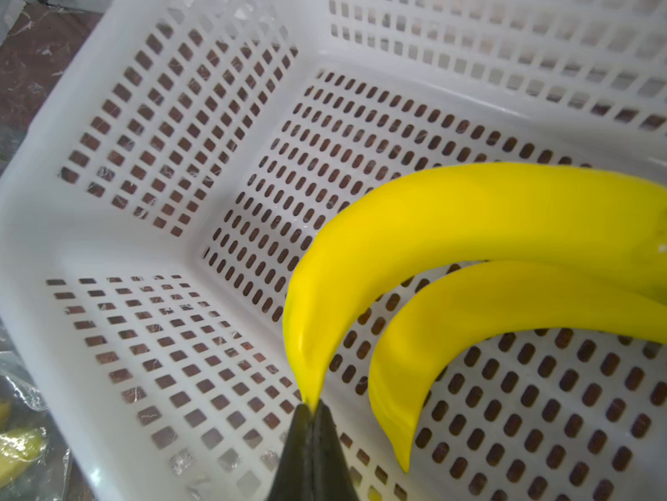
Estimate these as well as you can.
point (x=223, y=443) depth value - 109 millimetres
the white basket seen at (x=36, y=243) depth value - 133 millimetres
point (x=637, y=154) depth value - 163 millimetres
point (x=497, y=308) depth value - 146 millimetres
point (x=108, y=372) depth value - 107 millimetres
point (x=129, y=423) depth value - 97 millimetres
